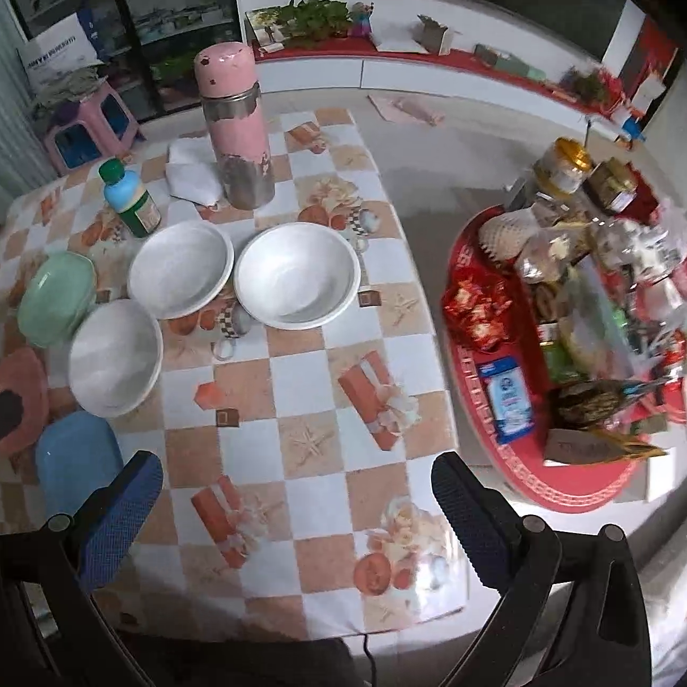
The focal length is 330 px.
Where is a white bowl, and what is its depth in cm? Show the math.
Position in the image: (297, 275)
Edge pixels: (234, 276), (360, 276)
Size in pixels = 360 - 234 = 126 px
Actual size ≈ 12.9 cm
Depth = focal length · actual size / size in pixels = 330 · 12.9 / 126 = 33.8 cm
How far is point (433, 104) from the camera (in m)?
1.219
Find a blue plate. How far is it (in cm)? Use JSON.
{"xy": [79, 457], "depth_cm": 31.8}
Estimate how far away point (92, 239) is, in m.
0.409
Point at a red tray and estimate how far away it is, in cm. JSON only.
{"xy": [563, 489], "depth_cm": 45.1}
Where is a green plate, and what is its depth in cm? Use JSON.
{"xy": [61, 290], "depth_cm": 38.4}
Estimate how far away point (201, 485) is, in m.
0.313
